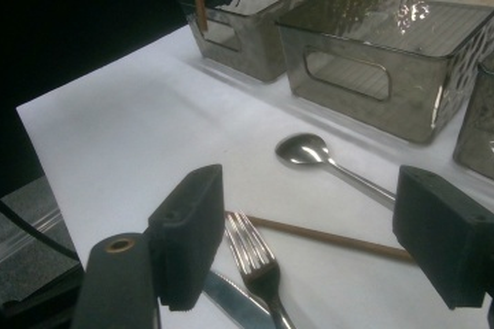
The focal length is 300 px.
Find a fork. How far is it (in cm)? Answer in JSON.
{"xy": [257, 263], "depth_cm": 19.2}
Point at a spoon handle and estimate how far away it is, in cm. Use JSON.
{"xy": [373, 191], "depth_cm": 21.5}
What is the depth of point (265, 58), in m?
0.32
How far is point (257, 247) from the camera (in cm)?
20.1
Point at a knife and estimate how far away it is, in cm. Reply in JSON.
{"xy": [243, 309], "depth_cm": 17.4}
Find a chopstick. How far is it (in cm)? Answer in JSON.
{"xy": [378, 250], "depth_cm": 18.3}
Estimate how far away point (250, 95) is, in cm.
33.1
